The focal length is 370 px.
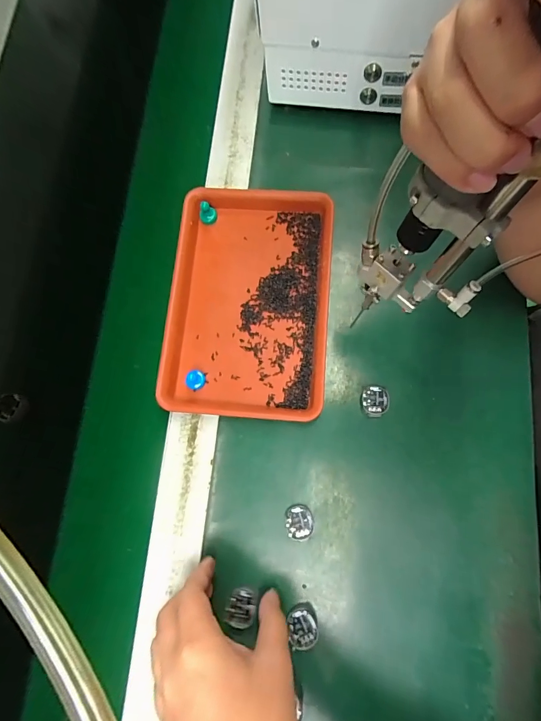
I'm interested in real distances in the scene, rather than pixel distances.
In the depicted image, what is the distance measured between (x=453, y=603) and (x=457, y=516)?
0.07 m

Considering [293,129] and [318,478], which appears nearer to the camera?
[318,478]

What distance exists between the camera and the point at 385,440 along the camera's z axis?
353mm

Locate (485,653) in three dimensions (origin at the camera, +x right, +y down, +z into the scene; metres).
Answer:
(0.179, 0.244, 0.304)

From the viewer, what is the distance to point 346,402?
366 mm

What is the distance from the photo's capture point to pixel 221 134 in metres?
0.44

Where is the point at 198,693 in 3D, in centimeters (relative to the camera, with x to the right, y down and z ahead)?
(-4.3, 20.0, 22.5)

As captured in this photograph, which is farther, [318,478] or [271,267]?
[271,267]

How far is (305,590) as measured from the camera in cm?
32.6

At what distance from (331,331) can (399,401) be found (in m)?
0.10

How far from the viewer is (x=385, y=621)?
0.32m

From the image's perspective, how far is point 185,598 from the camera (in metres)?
0.27

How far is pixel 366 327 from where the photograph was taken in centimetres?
36.3

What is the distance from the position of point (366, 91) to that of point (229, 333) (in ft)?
0.95

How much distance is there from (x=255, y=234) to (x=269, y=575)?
0.33 metres

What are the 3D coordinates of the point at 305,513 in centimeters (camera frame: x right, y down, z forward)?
(3.2, 13.8, 33.5)

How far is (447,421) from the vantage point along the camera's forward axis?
13.87 inches

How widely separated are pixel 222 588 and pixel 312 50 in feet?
1.65

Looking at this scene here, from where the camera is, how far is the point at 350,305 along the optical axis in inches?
14.65
